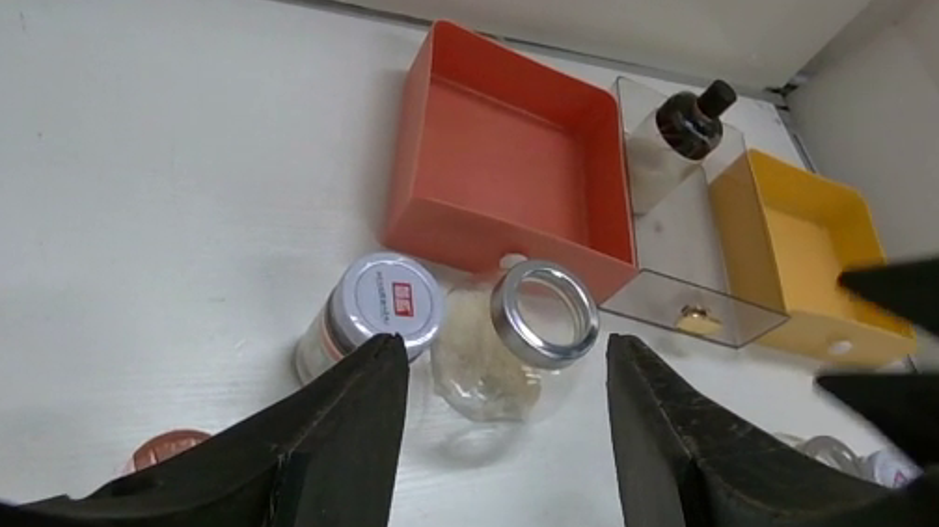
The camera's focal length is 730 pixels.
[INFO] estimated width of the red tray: 19 centimeters
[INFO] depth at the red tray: 64 centimeters
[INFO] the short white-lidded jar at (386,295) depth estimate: 40 centimeters
